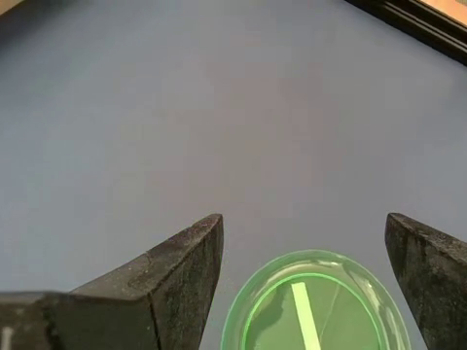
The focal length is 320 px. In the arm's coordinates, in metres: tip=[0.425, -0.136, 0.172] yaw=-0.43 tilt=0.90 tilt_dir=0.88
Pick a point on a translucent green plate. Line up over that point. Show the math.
Translucent green plate: pixel (313, 304)
Where the gripper would land: (227, 300)
Gap right in the image ≈ 0.072 m
Gap up in the image ≈ -0.001 m
Image right, in the arm's axes = (cos(yaw), sin(yaw)) = (cos(-0.43), sin(-0.43)) = (0.909, -0.417)
Image up, in the arm's axes = (-sin(yaw), cos(yaw)) = (0.417, 0.909)
Move = gap right · image right + gap up · image up = 0.072 · (0.909, -0.417) + (-0.001) · (0.417, 0.909) = (0.065, -0.031) m
Target = tip + move = (0.425, -0.136) + (0.065, -0.031) = (0.490, -0.167) m
Length of the move = √(0.065² + (-0.031)²) = 0.072 m
Lined up before moving (within 0.02 m)? 0.072 ≥ 0.02, so no
